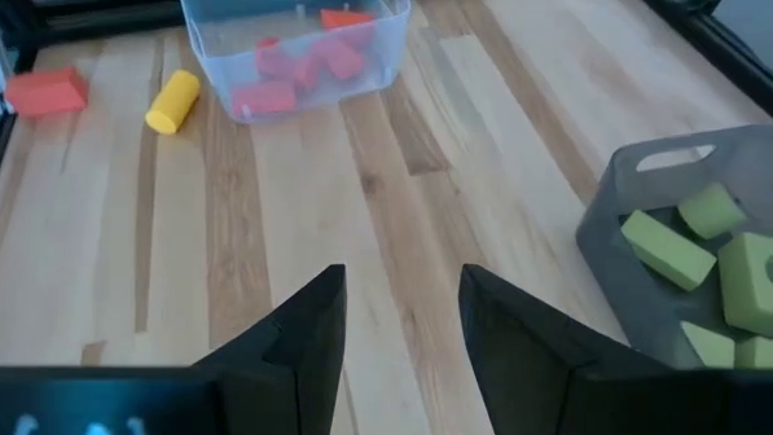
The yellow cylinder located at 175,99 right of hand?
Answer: Nope
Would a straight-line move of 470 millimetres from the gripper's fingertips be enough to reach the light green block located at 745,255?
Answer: Yep
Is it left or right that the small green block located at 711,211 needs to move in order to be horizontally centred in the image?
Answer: Left
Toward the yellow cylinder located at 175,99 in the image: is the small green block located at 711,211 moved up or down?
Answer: Up
